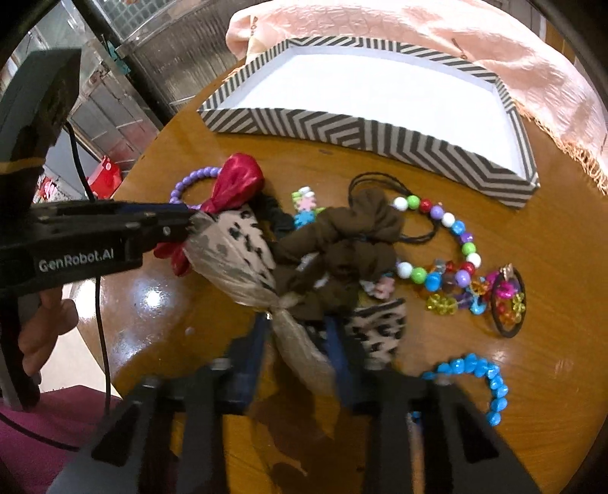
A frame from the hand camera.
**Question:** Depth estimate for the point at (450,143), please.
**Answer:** 115 millimetres

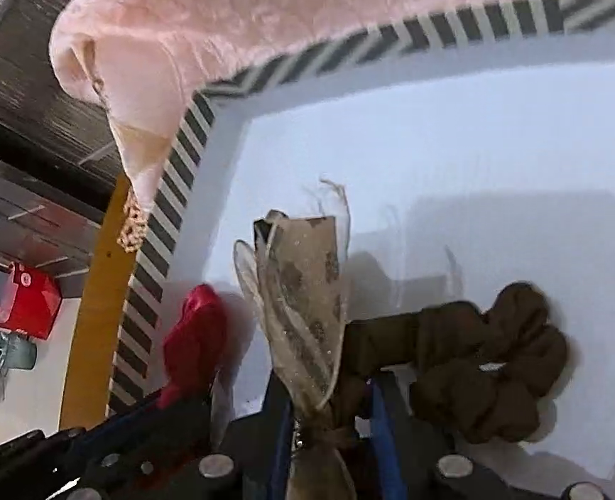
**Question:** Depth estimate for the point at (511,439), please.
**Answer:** 105 millimetres

